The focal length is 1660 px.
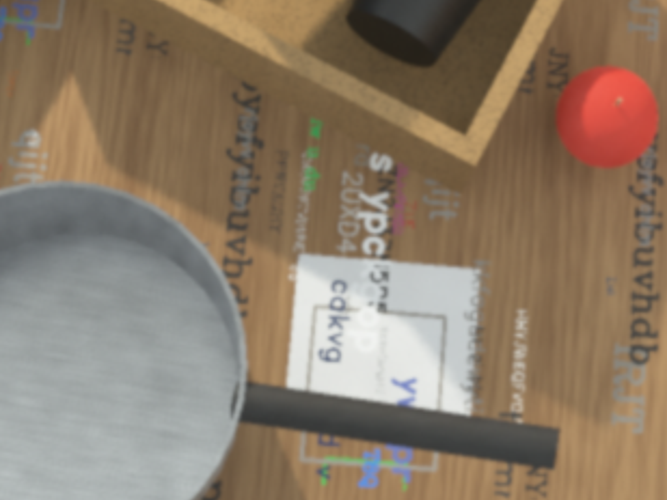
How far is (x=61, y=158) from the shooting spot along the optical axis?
1022 mm

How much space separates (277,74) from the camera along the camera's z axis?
0.985 meters

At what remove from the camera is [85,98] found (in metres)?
1.030

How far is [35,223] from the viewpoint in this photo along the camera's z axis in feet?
3.190

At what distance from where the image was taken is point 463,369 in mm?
1008

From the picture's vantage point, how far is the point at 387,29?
98.2cm
